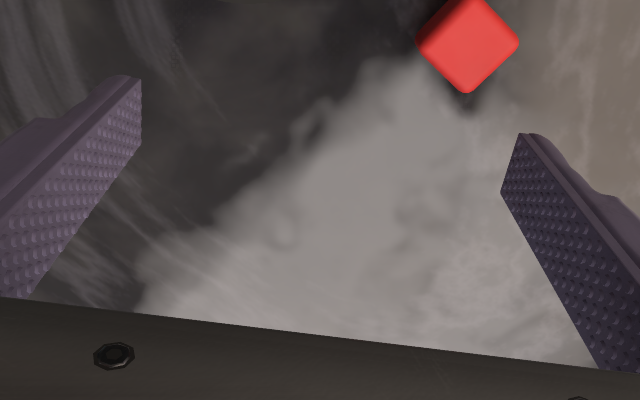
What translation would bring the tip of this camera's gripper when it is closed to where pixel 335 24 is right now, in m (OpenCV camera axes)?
(0.003, -0.046, 0.023)

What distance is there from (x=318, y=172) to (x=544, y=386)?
0.188 m

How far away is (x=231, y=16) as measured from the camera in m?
0.229

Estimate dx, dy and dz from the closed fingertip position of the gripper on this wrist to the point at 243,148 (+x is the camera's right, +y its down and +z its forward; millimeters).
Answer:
(-36, 0, 47)

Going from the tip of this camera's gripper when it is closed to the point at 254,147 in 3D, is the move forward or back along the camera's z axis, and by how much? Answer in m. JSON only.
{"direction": "forward", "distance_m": 0.047}

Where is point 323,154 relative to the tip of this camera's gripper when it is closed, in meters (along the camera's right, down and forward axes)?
(-0.001, 0.002, 0.048)

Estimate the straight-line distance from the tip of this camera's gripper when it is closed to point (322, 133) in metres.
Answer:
0.044

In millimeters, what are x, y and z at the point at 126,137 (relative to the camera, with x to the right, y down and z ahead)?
(-61, -20, 187)

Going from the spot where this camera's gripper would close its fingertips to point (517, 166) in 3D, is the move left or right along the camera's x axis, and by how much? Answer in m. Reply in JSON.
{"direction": "right", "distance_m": 0.064}

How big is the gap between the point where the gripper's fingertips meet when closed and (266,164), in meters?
0.057

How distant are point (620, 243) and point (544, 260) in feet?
0.103

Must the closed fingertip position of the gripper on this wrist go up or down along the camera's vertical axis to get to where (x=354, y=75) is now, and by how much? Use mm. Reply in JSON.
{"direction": "up", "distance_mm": 28}

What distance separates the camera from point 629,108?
0.244 metres

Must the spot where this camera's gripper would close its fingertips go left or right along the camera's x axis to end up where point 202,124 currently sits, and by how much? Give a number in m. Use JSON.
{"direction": "left", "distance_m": 0.052}

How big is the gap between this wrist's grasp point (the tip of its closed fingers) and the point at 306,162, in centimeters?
5.1

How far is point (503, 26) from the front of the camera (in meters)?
0.211

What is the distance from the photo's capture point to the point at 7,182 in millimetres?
124

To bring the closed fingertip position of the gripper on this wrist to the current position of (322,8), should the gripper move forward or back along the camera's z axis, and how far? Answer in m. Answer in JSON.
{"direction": "forward", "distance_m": 0.020}

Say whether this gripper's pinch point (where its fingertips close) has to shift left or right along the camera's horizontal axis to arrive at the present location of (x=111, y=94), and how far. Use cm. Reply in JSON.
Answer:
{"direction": "left", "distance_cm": 6.6}
